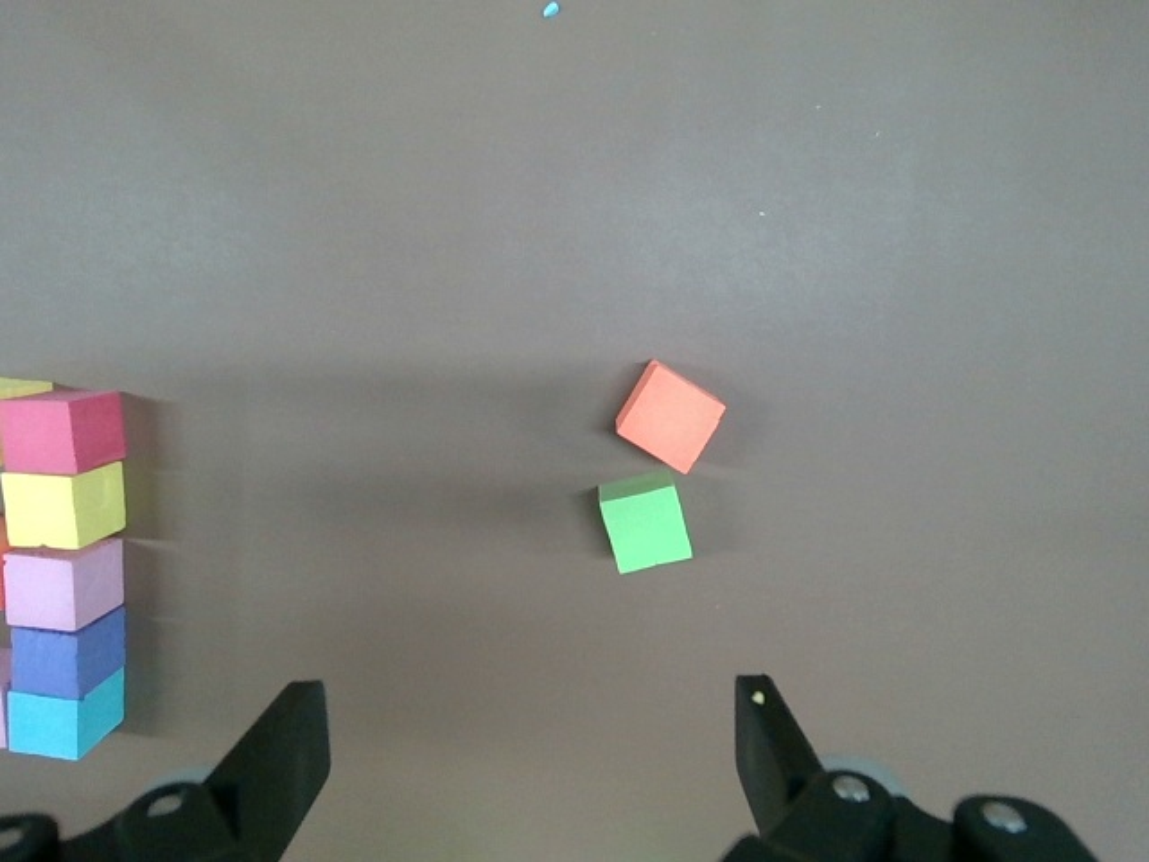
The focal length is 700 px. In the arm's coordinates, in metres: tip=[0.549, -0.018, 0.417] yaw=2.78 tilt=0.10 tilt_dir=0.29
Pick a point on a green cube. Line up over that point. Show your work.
Green cube: at (640, 507)
Where the gripper would land: (600, 417)
Gap right in the picture ≈ 0.031 m
Gap up in the picture ≈ -0.061 m
Picture right, in the arm's axes = (cos(yaw), sin(yaw)) = (cos(2.78), sin(2.78)) = (-0.935, 0.354)
Picture up, in the arm's axes = (-sin(yaw), cos(yaw)) = (-0.354, -0.935)
Move = gap right × picture right + gap up × picture up = 0.031 × (-0.935, 0.354) + (-0.061) × (-0.354, -0.935) = (-0.007, 0.068) m
Goal = tip + move = (0.549, -0.018) + (-0.007, 0.068) = (0.542, 0.050) m
Distance to move = √((-0.007)² + 0.068²) = 0.068 m
Lined up before the move (within 0.02 m)? 0.068 ≥ 0.02, so no
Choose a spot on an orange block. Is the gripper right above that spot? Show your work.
Orange block: at (668, 417)
Where the gripper would land: (600, 417)
Gap right in the picture ≈ 0.053 m
Gap up in the picture ≈ 0.007 m
Picture right, in the arm's axes = (cos(yaw), sin(yaw)) = (cos(2.78), sin(2.78)) = (-0.935, 0.354)
Picture up, in the arm's axes = (-sin(yaw), cos(yaw)) = (-0.354, -0.935)
Move = gap right × picture right + gap up × picture up = 0.053 × (-0.935, 0.354) + 0.007 × (-0.354, -0.935) = (-0.052, 0.012) m
Goal = tip + move = (0.549, -0.018) + (-0.052, 0.012) = (0.497, -0.006) m
Distance to move = √((-0.052)² + 0.012²) = 0.053 m
Lined up (within 0.02 m)? 0.053 ≥ 0.02, so no
